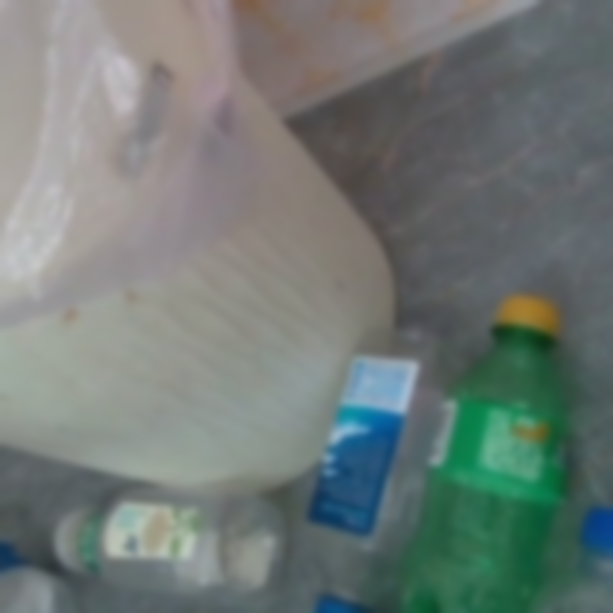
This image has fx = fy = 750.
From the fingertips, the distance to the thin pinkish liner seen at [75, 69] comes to eighteen centimetres.
